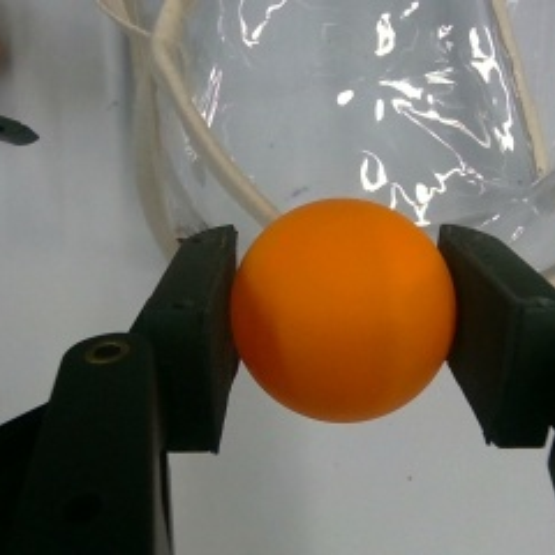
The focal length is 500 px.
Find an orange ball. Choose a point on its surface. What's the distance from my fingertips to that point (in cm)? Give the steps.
Where the fingertips would meet: pixel (341, 315), depth ≈ 11.2 cm
Orange ball: pixel (341, 290), depth ≈ 8.8 cm
Forward = object depth − fingertip depth = 8.8 − 11.2 = -2.4 cm
Right of the fingertips ≈ -0.2 cm
Down from the fingertips ≈ -0.6 cm
Straight-line distance = √(forward² + right² + down²) = √((-2.4)² + (-0.2)² + (-0.6)²) = 2.5 cm
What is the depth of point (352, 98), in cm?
32.7
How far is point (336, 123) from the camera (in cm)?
32.6
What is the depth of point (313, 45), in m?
0.33
